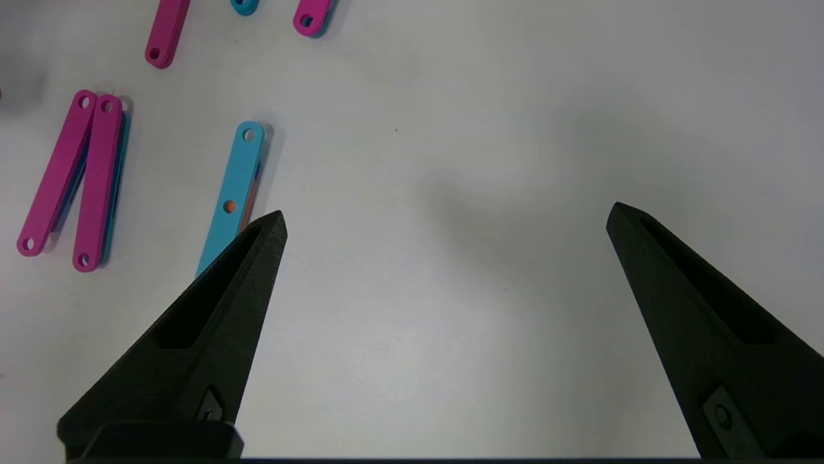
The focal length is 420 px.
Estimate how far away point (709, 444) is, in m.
0.080
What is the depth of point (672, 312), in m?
0.092
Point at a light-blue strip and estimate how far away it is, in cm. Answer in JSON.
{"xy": [233, 193], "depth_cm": 28.1}
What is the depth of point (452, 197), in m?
0.269
